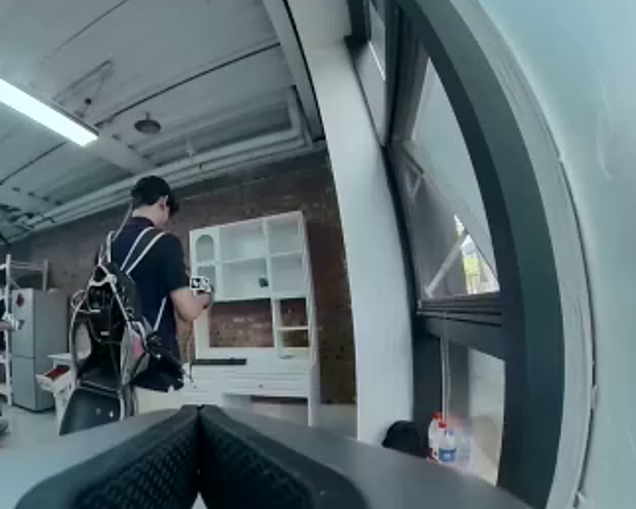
Question: Find the depth of the point at (26, 225).
Answer: 2.81 m

Question: Of the point at (305, 277) and the point at (441, 75), which sits deeper in the scene?
Answer: the point at (305, 277)

Question: depth of the point at (85, 133)
Answer: 1.66 m

